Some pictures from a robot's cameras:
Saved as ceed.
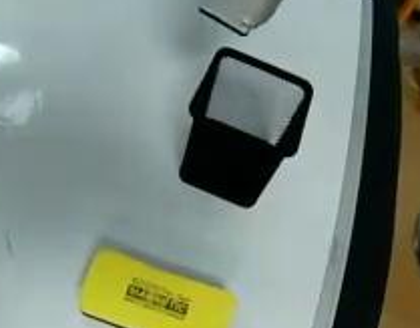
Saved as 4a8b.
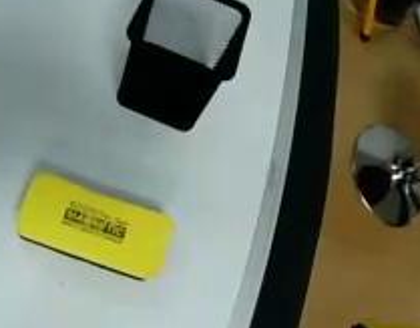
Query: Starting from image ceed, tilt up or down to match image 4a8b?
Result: Down.
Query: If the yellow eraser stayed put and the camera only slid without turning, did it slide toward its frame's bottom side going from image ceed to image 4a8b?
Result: Yes.
